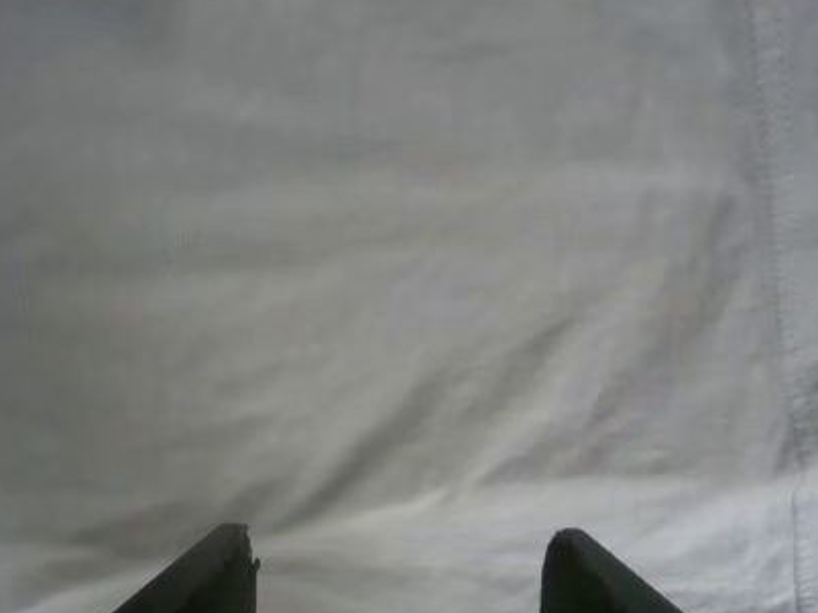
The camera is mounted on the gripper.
distance, fingertips to the white fabric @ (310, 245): 13.3 cm.
